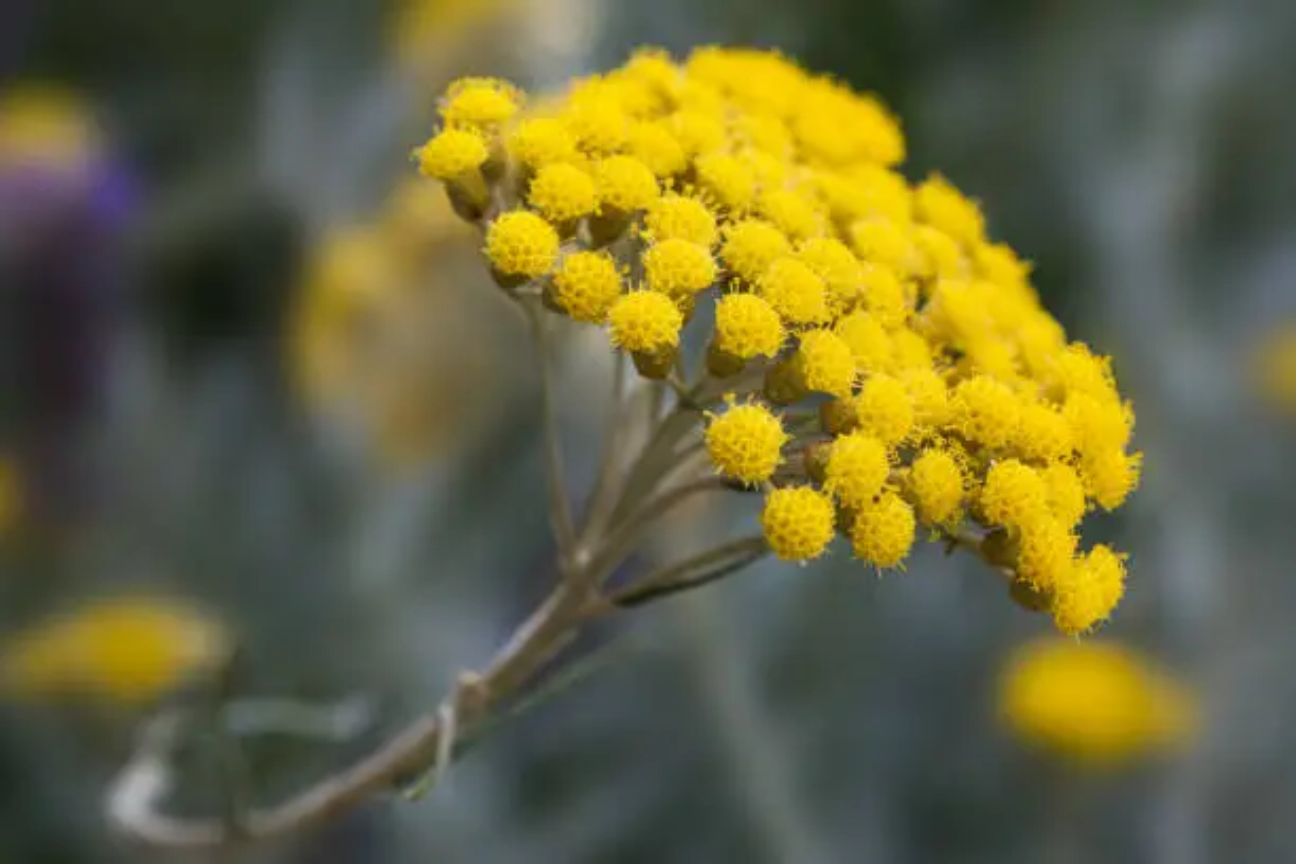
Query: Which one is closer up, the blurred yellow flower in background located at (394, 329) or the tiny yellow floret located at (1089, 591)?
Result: The tiny yellow floret.
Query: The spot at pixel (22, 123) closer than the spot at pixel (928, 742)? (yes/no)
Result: No.
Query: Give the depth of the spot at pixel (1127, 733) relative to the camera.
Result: Roughly 23.5 cm.
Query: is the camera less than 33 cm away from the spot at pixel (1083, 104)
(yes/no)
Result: Yes.
